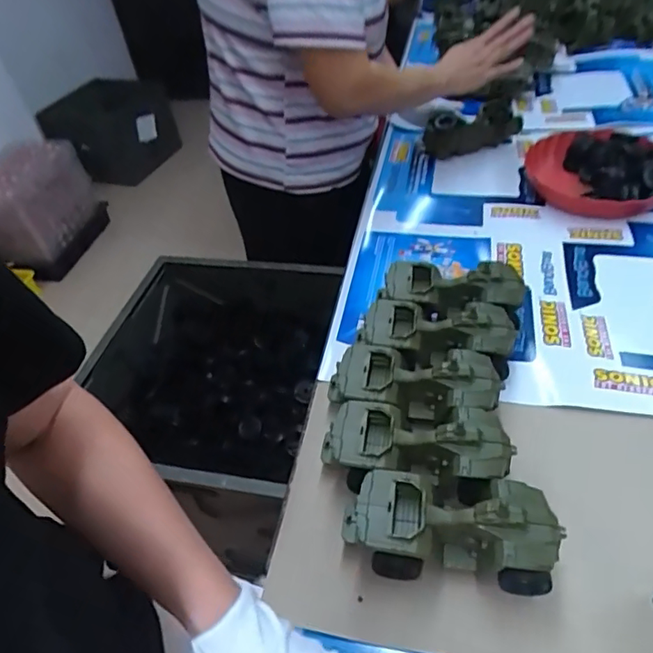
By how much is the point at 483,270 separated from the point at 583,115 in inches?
26.39

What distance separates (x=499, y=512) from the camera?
453mm

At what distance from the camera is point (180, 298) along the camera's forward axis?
1.002 m

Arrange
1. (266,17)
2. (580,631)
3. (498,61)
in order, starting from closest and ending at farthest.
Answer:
(580,631)
(266,17)
(498,61)

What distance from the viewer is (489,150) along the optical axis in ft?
3.310

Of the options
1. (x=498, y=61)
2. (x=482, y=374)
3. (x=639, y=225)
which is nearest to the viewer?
(x=482, y=374)

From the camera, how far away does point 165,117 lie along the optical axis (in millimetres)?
2260

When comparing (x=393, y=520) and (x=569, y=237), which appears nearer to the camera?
(x=393, y=520)

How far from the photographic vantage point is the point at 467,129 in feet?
3.170

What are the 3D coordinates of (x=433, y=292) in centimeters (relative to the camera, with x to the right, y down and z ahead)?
(13.8, -4.4, 67.7)

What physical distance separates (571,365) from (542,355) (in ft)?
0.118

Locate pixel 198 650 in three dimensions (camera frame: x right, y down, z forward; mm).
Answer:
(-73, 184, 299)

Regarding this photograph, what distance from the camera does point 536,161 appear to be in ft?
3.100

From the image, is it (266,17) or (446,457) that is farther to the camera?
(266,17)

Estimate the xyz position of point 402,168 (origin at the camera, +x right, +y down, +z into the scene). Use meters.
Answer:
(0.143, -0.298, 0.993)

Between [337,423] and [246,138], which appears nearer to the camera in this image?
[337,423]

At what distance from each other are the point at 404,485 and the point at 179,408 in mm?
565

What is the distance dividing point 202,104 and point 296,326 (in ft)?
4.980

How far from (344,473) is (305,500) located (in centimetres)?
5.1

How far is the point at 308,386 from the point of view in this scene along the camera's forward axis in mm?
936

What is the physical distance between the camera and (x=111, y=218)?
2238 mm

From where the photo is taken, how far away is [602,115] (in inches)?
44.21

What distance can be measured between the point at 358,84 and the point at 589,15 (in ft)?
3.457
